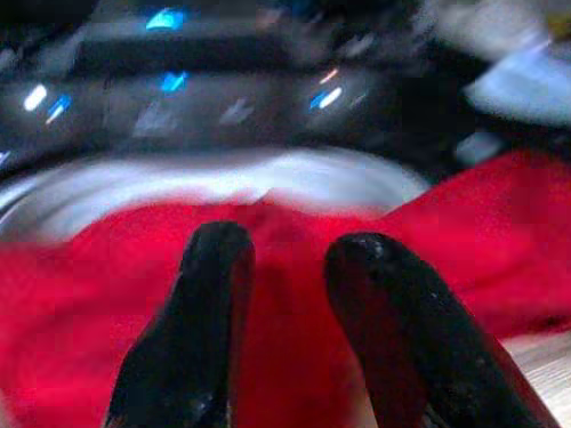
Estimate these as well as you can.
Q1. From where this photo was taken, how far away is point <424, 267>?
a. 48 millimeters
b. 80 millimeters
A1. b. 80 millimeters

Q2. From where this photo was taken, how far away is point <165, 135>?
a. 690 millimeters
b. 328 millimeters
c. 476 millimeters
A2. c. 476 millimeters

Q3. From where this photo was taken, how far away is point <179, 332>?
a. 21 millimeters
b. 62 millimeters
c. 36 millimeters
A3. b. 62 millimeters

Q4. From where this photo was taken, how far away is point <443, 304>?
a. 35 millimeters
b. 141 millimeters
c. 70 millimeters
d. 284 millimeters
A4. c. 70 millimeters

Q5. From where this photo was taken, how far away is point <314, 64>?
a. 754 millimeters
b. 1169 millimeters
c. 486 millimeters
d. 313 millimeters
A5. c. 486 millimeters

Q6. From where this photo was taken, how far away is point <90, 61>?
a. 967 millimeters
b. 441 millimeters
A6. b. 441 millimeters

